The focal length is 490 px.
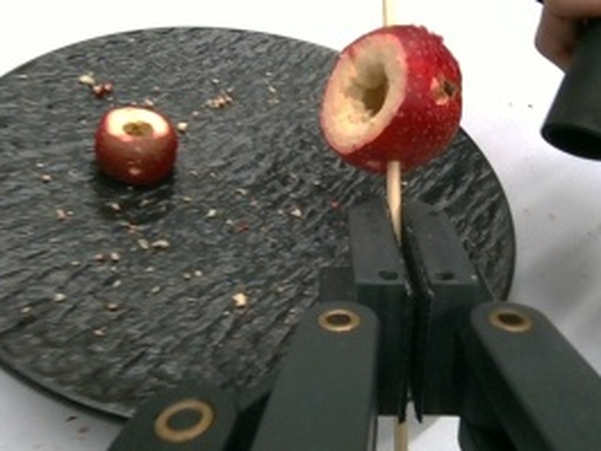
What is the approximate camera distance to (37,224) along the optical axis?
163mm

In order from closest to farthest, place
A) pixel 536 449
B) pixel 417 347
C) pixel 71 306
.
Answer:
pixel 536 449
pixel 417 347
pixel 71 306

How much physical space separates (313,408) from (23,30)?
283mm

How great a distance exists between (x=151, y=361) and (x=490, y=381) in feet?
0.325

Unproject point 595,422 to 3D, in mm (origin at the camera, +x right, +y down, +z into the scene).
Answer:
(31, 21, 49)

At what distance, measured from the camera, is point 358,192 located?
0.207m

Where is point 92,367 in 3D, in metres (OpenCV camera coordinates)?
(-0.052, 0.036, 0.129)

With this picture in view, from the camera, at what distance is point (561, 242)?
222 mm

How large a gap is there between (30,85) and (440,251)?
18.7cm

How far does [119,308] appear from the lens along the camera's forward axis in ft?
0.486

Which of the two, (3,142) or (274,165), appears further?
(274,165)

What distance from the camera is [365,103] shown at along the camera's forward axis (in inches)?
3.60

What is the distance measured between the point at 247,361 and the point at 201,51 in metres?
0.168

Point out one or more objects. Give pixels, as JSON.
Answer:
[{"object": "thin wooden skewer", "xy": [390, 185]}]

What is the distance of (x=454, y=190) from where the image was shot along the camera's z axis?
207 mm

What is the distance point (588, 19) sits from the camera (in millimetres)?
134

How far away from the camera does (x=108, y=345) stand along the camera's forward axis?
137 mm

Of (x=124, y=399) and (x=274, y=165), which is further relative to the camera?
(x=274, y=165)
